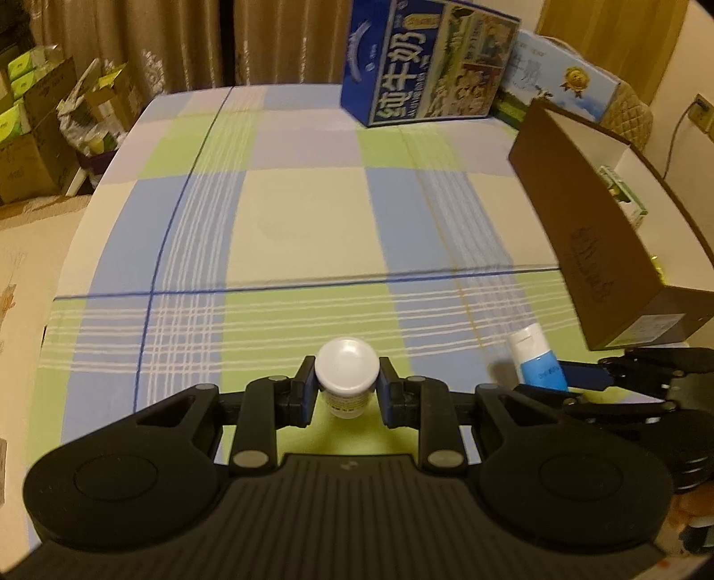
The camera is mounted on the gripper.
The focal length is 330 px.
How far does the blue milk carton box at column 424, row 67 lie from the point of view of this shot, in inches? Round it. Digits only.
16
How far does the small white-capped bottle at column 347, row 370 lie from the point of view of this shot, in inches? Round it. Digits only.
5
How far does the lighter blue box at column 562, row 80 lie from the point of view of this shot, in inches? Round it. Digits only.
17
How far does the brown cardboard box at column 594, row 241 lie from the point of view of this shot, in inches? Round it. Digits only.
11
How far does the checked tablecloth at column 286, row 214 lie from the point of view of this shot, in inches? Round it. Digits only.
13
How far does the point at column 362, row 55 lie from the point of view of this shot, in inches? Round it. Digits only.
15
